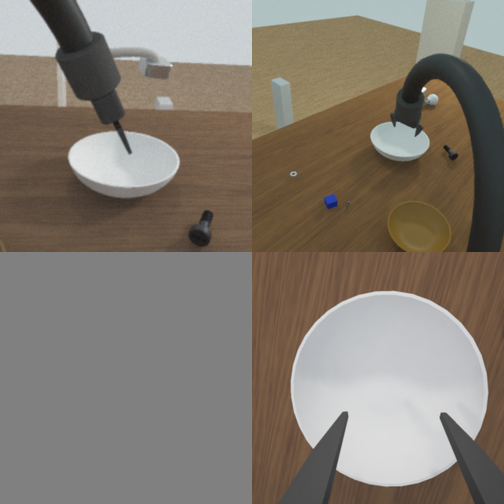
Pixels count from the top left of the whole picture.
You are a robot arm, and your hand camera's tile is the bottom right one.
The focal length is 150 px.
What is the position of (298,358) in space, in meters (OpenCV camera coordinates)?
(-0.083, -0.021, 0.160)

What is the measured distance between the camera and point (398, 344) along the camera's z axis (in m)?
0.189

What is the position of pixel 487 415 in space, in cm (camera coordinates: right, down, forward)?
(13.5, 4.7, 18.9)

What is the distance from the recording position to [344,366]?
0.199 metres

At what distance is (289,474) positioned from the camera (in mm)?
239

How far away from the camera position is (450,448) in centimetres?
15.7

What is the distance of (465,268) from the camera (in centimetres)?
17.7

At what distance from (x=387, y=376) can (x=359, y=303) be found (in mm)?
90

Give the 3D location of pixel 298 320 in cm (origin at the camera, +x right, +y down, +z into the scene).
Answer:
(-10.9, -7.9, 21.2)

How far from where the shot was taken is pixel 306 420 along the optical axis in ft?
0.569

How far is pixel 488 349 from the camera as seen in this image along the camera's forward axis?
181mm

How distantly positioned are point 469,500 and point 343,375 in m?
0.235

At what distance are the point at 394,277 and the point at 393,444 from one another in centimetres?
20.6

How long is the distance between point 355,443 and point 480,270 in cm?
25.2

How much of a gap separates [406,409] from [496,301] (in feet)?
0.538

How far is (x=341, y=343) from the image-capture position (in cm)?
18.6

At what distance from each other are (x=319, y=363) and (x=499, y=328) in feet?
0.702

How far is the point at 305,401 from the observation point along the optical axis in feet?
0.580
